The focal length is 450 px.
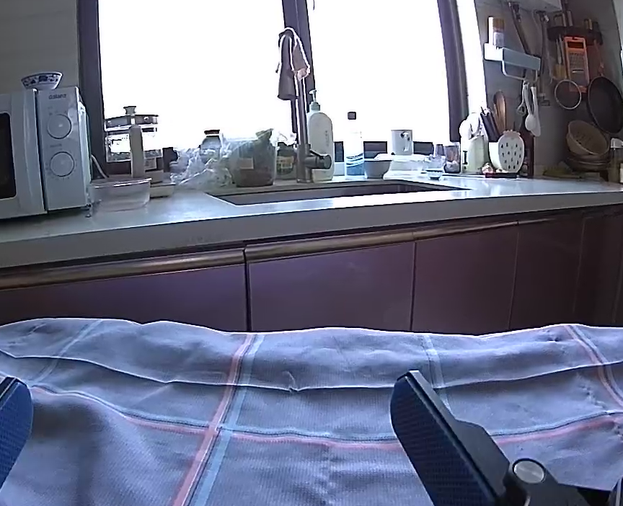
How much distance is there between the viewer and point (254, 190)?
1.144 meters

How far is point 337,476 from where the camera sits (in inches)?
9.70

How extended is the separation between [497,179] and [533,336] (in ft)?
3.801

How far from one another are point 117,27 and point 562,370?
1.367m

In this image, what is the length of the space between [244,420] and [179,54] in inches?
48.22

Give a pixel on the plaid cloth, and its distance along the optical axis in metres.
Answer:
(279, 481), 0.241 metres

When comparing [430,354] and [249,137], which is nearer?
[430,354]

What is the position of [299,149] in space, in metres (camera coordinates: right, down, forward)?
(-0.027, -0.287, 1.219)

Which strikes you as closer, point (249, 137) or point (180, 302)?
point (180, 302)

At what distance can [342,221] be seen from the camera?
764 millimetres

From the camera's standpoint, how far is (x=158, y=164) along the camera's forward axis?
1.090 m

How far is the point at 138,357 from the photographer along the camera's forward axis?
0.364 meters

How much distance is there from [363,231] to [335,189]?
46.7 centimetres

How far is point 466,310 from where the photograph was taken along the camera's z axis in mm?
944

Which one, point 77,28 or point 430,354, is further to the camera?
point 77,28

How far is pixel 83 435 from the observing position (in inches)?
9.98

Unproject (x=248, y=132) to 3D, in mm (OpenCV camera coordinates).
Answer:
(-164, -329, 1173)

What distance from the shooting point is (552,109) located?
170.3cm
